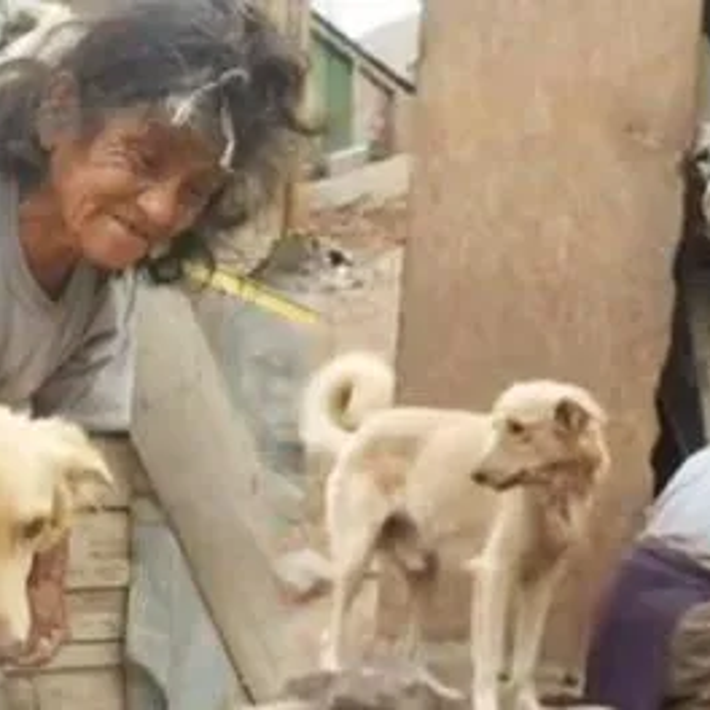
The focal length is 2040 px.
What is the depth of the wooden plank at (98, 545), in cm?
334.2
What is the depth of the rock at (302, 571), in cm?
353.4
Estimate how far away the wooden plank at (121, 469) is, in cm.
332.8
